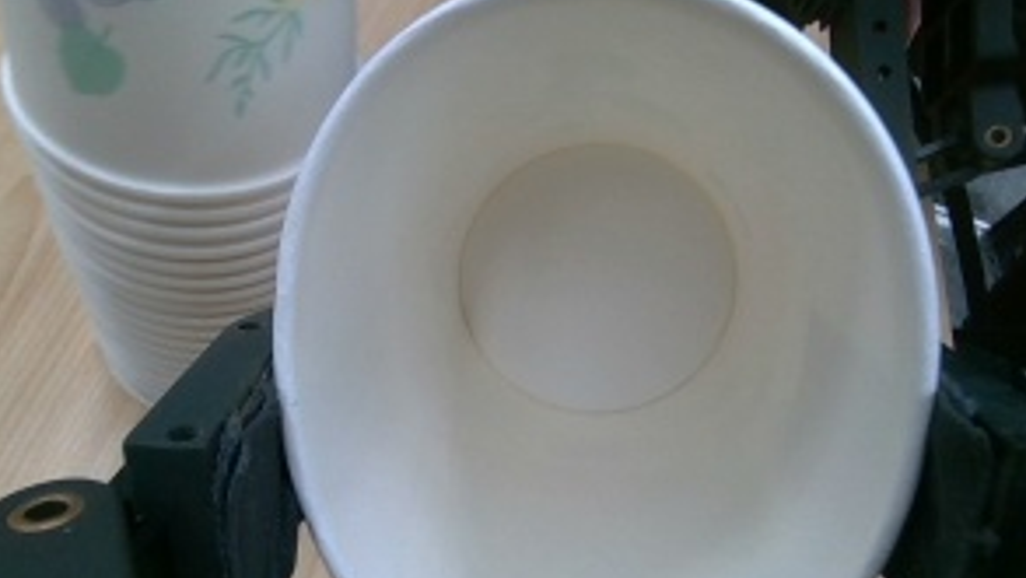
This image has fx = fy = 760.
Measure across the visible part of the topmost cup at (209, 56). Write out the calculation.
Real size ≈ 6.2 cm
Opposite edges: (8, 56), (355, 56)
Size in pixels = 355 − 8 = 347 px
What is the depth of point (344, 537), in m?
0.085
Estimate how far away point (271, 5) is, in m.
0.124
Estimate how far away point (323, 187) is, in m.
0.082
